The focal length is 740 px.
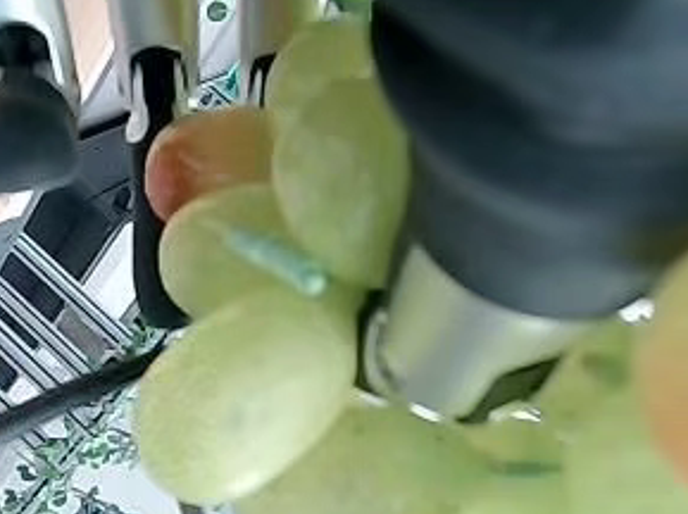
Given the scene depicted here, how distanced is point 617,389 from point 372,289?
0.103ft

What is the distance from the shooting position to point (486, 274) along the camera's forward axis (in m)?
0.074

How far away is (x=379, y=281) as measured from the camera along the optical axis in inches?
3.83

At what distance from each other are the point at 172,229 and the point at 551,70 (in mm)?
68

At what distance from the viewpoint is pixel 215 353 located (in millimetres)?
96

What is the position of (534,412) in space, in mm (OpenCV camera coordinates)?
(23, 20, 96)

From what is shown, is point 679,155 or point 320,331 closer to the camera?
point 679,155

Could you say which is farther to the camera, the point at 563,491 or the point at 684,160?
the point at 563,491

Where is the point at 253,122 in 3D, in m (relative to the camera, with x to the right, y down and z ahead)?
(-0.015, -0.022, 0.122)

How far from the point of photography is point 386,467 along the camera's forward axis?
4.02 inches

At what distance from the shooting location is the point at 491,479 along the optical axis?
0.100m

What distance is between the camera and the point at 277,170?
0.328 feet

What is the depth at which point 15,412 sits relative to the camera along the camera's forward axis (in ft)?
0.423

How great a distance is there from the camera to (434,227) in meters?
0.075

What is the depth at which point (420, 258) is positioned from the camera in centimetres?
8.2

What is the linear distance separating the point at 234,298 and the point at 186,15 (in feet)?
0.215

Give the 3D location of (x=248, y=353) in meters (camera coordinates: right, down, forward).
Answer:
(-0.012, 0.013, 0.095)

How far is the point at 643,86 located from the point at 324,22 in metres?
0.070

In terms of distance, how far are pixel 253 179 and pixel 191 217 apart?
1.2 cm
